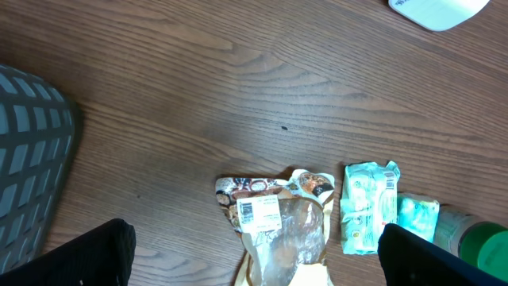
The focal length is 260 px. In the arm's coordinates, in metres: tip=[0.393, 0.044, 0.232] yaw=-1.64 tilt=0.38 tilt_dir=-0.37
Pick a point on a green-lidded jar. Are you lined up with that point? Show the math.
Green-lidded jar: at (471, 237)
Where the gripper would land: (232, 152)
Offset right in the picture ≈ 0.279 m
Offset up in the picture ≈ -0.095 m
Picture right, in the arm's axes = (cos(yaw), sin(yaw)) = (cos(-1.64), sin(-1.64)) = (-0.069, -0.998)
Picture up, in the arm's axes = (-sin(yaw), cos(yaw)) = (0.998, -0.069)
Move = offset right × picture right + offset up × picture up = 0.279 × (-0.069, -0.998) + (-0.095) × (0.998, -0.069) = (-0.114, -0.272) m
Goal = tip + move = (0.393, 0.044) + (-0.114, -0.272) = (0.279, -0.228) m
Length of the move = √((-0.114)² + (-0.272)²) = 0.295 m
Lined up (within 0.02 m)? 0.295 ≥ 0.02, so no
